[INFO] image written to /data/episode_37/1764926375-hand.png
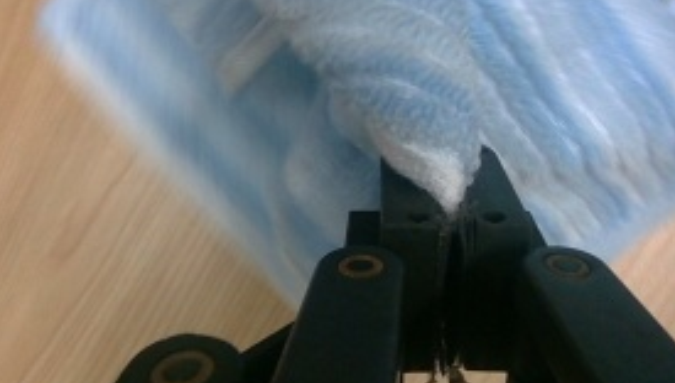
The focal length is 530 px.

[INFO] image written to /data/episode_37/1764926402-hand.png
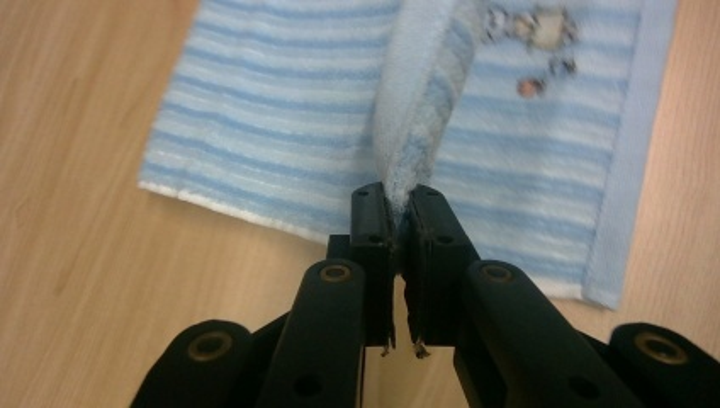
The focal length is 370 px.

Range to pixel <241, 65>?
Around 0.234m
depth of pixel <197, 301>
Around 0.213m
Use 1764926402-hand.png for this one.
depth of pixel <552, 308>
Around 0.061m
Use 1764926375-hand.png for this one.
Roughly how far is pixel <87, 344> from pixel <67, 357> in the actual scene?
Around 0.009m
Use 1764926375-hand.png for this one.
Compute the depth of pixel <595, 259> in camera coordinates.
Around 0.072m
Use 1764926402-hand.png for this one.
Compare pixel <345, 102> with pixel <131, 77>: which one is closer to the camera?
Pixel <345, 102>
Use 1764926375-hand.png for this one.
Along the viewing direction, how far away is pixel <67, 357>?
Around 0.188m
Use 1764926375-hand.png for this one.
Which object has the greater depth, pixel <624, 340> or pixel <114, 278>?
Pixel <114, 278>
